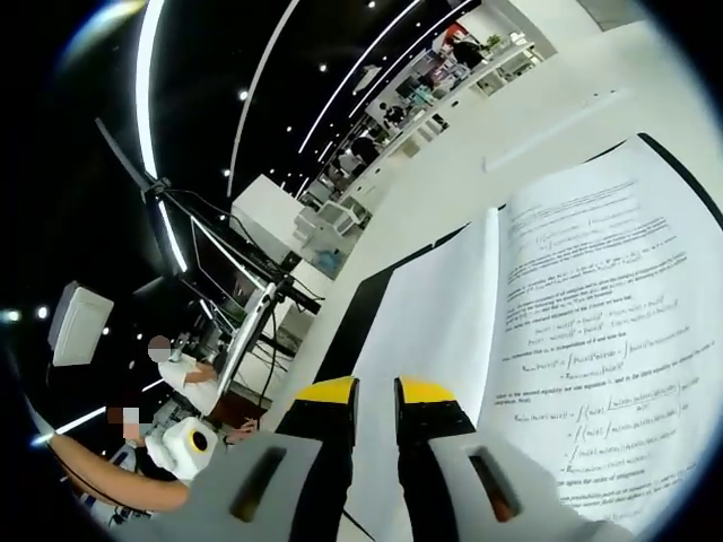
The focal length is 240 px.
hey which is further back, the spot at column 340, row 232 or the spot at column 506, row 388
Answer:
Of the spot at column 340, row 232 and the spot at column 506, row 388, the one farther from the camera is the spot at column 340, row 232.
hey which is further back, the spot at column 491, row 167 or the spot at column 464, row 454
Answer:
Of the spot at column 491, row 167 and the spot at column 464, row 454, the one farther from the camera is the spot at column 491, row 167.
hey which is further back, the spot at column 320, row 373 or the spot at column 529, row 262
Answer:
Of the spot at column 320, row 373 and the spot at column 529, row 262, the one farther from the camera is the spot at column 320, row 373.
From the camera, how far is the spot at column 401, row 342?
Answer:
The z-distance from the camera to the spot at column 401, row 342 is 23 cm.
Estimate the real-world distance between the spot at column 320, row 373 and the spot at column 529, row 262.
Answer:
The estimated distance from the spot at column 529, row 262 to the spot at column 320, row 373 is 32 cm.
